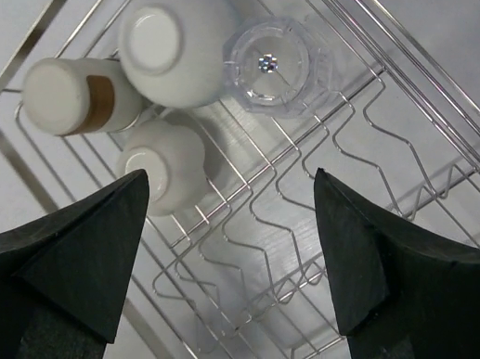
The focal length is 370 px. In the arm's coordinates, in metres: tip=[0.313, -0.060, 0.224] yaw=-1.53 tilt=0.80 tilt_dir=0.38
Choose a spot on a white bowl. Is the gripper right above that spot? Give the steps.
White bowl: at (177, 24)
Where the gripper would land: (310, 127)
Offset right in the picture ≈ -0.091 m
Offset up in the picture ≈ 0.087 m
Picture right, in the arm's axes = (cos(yaw), sin(yaw)) = (cos(-1.53), sin(-1.53)) = (0.041, -0.999)
Picture up, in the arm's axes = (-sin(yaw), cos(yaw)) = (0.999, 0.041)
Move = offset right * picture right + offset up * picture up = -0.091 * (0.041, -0.999) + 0.087 * (0.999, 0.041) = (0.083, 0.094) m
Goal = tip + move = (0.313, -0.060) + (0.083, 0.094) = (0.396, 0.034) m
Length of the move = sqrt(0.083^2 + 0.094^2) = 0.125 m
Lined up (within 0.02 m)? 0.125 >= 0.02, so no
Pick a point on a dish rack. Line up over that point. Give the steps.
Dish rack: at (229, 284)
Where the gripper would land: (310, 127)
Offset right in the picture ≈ -0.084 m
Offset up in the picture ≈ -0.178 m
Picture right, in the arm's axes = (cos(yaw), sin(yaw)) = (cos(-1.53), sin(-1.53)) = (0.041, -0.999)
Picture up, in the arm's axes = (-sin(yaw), cos(yaw)) = (0.999, 0.041)
Move = offset right * picture right + offset up * picture up = -0.084 * (0.041, -0.999) + (-0.178) * (0.999, 0.041) = (-0.181, 0.077) m
Goal = tip + move = (0.313, -0.060) + (-0.181, 0.077) = (0.132, 0.017) m
Length of the move = sqrt((-0.181)^2 + 0.077^2) = 0.197 m
Lined up to begin with (within 0.02 m)? 0.197 >= 0.02, so no
